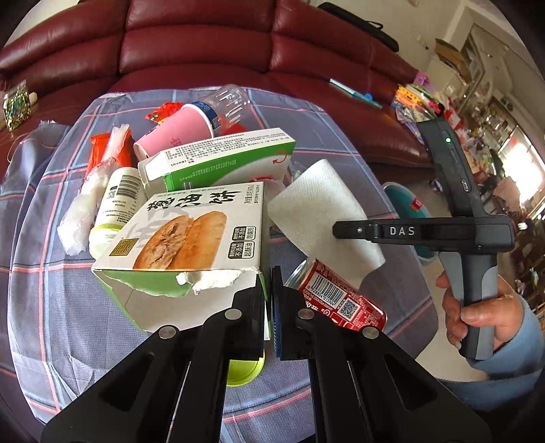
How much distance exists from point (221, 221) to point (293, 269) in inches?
4.61

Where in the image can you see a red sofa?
(204, 44)

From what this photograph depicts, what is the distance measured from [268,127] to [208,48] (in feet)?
2.256

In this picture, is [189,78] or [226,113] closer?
[226,113]

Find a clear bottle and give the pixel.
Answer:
(232, 102)

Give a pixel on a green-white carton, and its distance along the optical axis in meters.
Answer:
[221, 160], 0.179 meters

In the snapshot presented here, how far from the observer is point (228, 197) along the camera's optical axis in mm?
150

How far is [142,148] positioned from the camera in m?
0.188

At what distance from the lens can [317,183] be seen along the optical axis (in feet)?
0.678

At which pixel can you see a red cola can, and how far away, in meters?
(337, 300), 0.142 meters

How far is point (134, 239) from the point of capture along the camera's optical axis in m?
0.111

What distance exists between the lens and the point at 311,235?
20.1 cm

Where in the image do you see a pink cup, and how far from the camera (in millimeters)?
(177, 133), 208 millimeters

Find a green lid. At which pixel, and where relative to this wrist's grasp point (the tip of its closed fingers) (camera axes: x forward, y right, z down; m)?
[245, 368], offset (0.016, -0.017, 0.090)

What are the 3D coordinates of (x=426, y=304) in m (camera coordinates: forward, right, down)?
(0.230, 0.243, 0.126)

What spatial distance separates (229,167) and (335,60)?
119.9 centimetres

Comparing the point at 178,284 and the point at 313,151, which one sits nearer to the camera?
the point at 178,284

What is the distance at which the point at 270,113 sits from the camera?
1.283 ft

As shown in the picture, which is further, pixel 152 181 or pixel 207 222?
pixel 152 181

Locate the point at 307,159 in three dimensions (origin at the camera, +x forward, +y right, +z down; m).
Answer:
(0.327, 0.067, -0.100)

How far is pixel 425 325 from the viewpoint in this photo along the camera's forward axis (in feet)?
0.686

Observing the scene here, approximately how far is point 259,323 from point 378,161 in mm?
897

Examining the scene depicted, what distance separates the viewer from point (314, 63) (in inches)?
33.98
